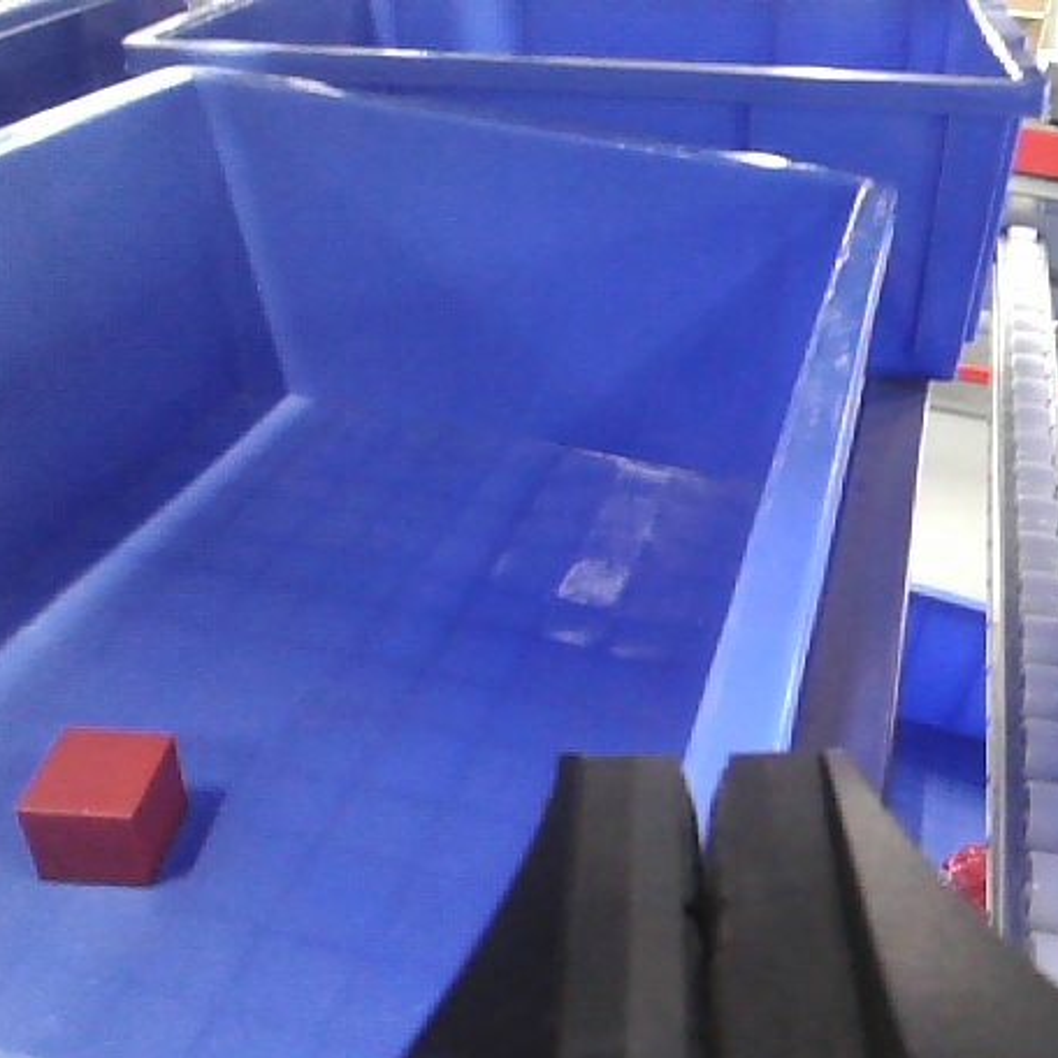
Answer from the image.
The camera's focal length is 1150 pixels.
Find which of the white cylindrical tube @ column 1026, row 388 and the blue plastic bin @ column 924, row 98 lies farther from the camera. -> The white cylindrical tube
